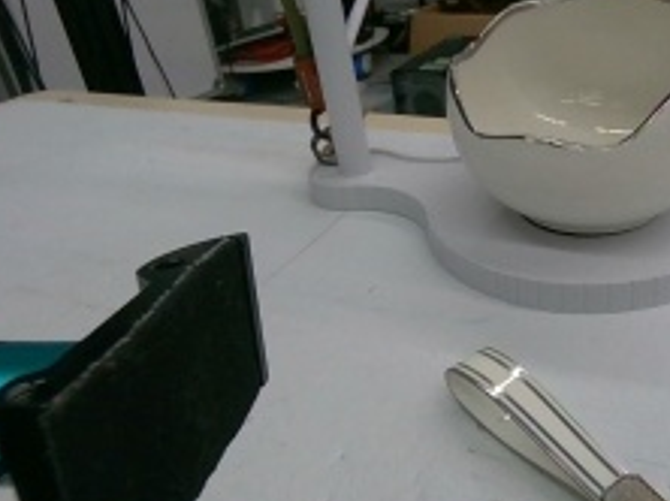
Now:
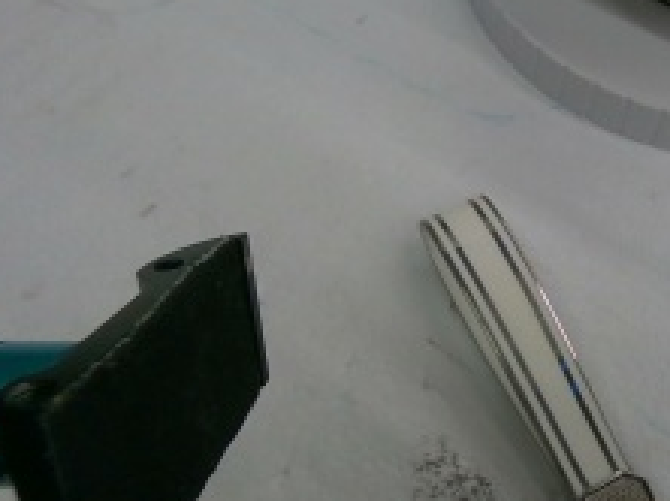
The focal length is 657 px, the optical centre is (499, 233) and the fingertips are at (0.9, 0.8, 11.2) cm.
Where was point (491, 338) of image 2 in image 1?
[512, 419]
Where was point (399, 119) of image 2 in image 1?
[413, 334]
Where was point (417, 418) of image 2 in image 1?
[474, 495]
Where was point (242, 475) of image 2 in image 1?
out of view
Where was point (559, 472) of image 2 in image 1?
[582, 489]
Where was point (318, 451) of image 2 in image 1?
out of view
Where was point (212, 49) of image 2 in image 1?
[272, 324]
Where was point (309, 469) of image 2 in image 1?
out of view
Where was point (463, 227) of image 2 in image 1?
[477, 362]
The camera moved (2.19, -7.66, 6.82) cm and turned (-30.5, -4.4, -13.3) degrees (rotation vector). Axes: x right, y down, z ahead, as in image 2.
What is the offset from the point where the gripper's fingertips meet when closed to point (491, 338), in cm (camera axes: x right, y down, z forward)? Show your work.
Same point in image 1: (512, 419)
Lens distortion: small
With the camera's turn undone = (512, 419) rotated by (30.5, 4.4, 13.3) degrees = (561, 68)
Disparity in y = 68 - 338 = -270 px
Pixels from centre = 68 - 233 = -165 px
Depth = (focal length × move down - pixels from centre × move ahead) / disparity = (657 × (-7.66) - (-165) × 6.82) / (-270) = (-5032.62 - (-1125.3)) / (-270) = -3907.32 / (-270) = 14.5 cm
Right of the camera = (x - centre x) × depth / focal length = (491 - 499) × 14.5 / 657 = -0.2 cm
Down from the camera = (y - centre y) × depth / focal length = (338 - 233) × 14.5 / 657 = 2.3 cm
Offset = (right, down, depth) - fingertips = (-0.2, 2.3, 14.5) - (0.9, 0.8, 11.2) = (-1.1, 1.5, 3.3) cm
Between the fingers? no
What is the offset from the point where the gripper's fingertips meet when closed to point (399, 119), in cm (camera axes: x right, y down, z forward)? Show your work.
Same point in image 1: (413, 334)
Lens distortion: small
With the camera's turn undone = (413, 334) rotated by (30.5, 4.4, 13.3) degrees = (481, -44)
Disparity in y = -44 - 119 = -163 px
Pixels from centre = -44 - 233 = -277 px
Depth = (focal length × move down - pixels from centre × move ahead) / disparity = (657 × (-7.66) - (-277) × 6.82) / (-163) = (-5032.62 - (-1889.14)) / (-163) = -3143.48 / (-163) = 19.3 cm
Right of the camera = (x - centre x) × depth / focal length = (399 - 499) × 19.3 / 657 = -2.9 cm
Down from the camera = (y - centre y) × depth / focal length = (119 - 233) × 19.3 / 657 = -3.3 cm
Offset = (right, down, depth) - fingertips = (-2.9, -3.3, 19.3) - (0.9, 0.8, 11.2) = (-3.8, -4.1, 8.1) cm
Between the fingers? no
